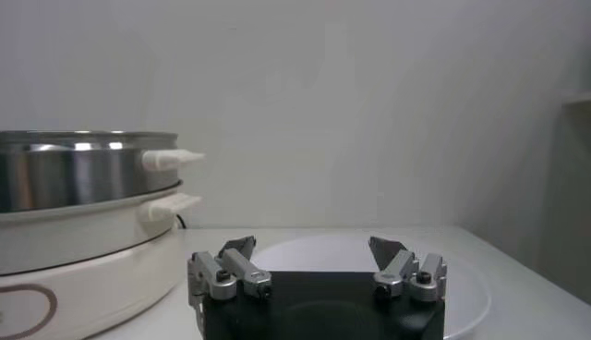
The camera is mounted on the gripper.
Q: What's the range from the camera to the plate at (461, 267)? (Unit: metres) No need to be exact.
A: roughly 0.44 metres
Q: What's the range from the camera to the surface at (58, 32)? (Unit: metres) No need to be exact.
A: roughly 0.70 metres
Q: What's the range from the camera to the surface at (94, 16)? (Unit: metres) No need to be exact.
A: roughly 0.70 metres
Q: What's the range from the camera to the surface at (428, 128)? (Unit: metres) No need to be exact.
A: roughly 0.69 metres
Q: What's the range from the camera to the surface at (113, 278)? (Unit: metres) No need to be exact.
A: roughly 0.33 metres
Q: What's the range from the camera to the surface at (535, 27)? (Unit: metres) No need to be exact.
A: roughly 0.65 metres
